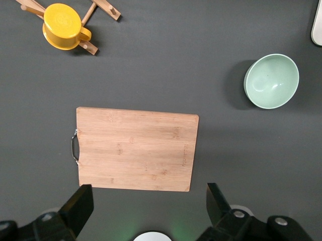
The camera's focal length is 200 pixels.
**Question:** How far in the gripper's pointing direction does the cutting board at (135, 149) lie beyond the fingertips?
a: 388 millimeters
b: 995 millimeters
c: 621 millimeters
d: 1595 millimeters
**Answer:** a

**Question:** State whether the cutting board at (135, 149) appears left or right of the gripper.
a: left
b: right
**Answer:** a

